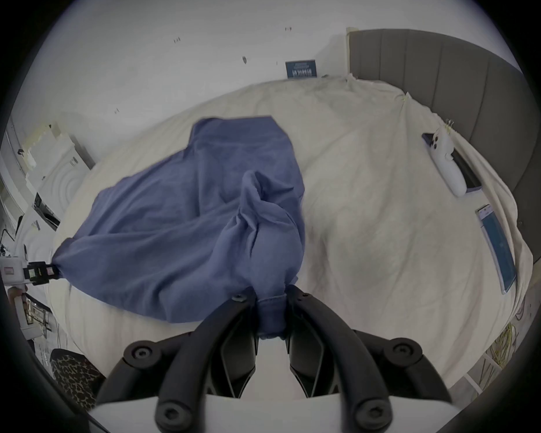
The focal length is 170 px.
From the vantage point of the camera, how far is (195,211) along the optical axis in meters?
0.21

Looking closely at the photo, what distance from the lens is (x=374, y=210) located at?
17.2cm

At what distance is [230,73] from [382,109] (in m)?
0.85

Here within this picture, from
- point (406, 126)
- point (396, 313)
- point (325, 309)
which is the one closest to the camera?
point (325, 309)

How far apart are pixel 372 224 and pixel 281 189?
0.11 metres

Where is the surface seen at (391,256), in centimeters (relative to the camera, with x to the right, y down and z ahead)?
(12.6, 4.2, 13.9)

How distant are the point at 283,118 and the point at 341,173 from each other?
22.2 cm

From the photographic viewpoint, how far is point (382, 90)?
37.3 centimetres

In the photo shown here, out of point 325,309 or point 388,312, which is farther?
point 388,312

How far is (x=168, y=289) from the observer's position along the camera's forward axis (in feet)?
0.50

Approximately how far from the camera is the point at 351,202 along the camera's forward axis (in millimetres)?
184

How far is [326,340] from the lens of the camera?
5.2cm

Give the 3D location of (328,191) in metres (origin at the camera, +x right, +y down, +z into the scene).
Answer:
(0.074, -0.031, 0.199)

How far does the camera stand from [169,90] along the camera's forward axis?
27.28 inches

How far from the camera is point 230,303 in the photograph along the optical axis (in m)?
0.08

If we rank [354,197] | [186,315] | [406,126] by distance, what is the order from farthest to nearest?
[406,126] → [354,197] → [186,315]

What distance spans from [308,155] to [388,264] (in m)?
0.19

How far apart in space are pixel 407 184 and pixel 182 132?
591mm

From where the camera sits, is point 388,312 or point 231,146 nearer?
point 388,312

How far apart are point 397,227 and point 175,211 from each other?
0.30m

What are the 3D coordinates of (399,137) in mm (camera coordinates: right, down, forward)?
(247, -154, 230)

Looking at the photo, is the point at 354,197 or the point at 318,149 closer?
the point at 354,197

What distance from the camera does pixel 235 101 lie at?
528 mm
